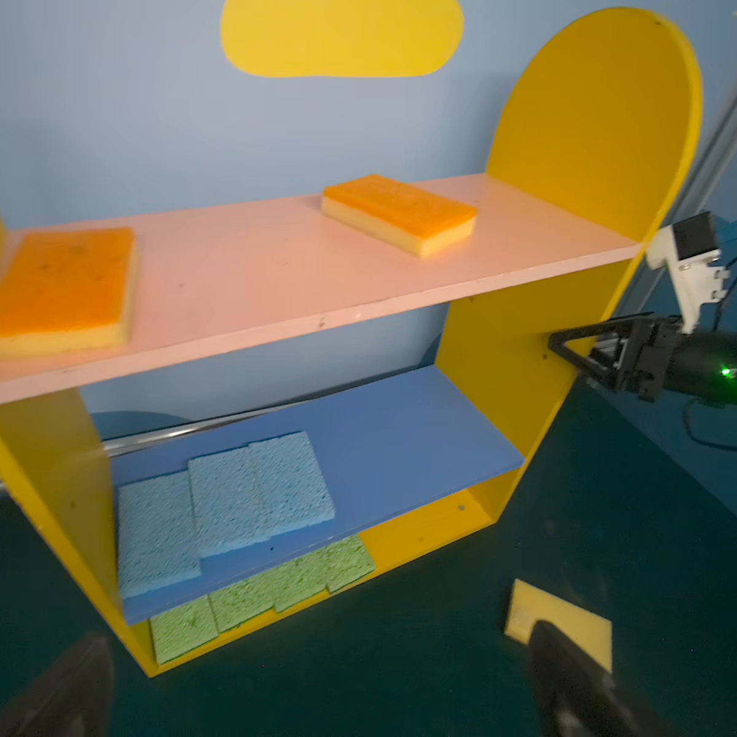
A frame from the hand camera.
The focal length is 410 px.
- the pink top board seen at column 252, row 272 in-plane gripper correction: 1.6 inches to the left, then 1.4 inches up
- the orange sponge seen at column 60, row 303 up/down from approach axis (gripper frame): 1.4 inches up
- side offset from the gripper to the orange sponge seen at column 60, row 303: 5.1 inches to the left
